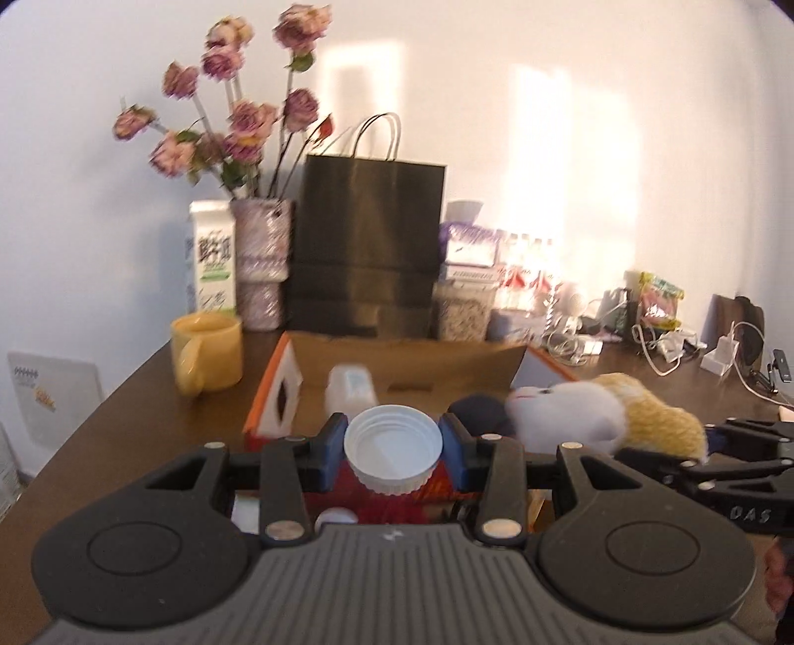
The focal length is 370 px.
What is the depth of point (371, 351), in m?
0.46
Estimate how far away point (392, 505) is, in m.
0.24
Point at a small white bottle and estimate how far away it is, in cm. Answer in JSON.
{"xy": [350, 390], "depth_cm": 32.8}
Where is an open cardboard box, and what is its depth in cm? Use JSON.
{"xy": [412, 359], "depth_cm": 47.7}
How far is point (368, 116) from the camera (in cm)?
67.2
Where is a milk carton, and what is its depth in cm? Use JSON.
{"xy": [212, 258], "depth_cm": 55.5}
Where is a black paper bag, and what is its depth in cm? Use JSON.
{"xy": [370, 248], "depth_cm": 65.1}
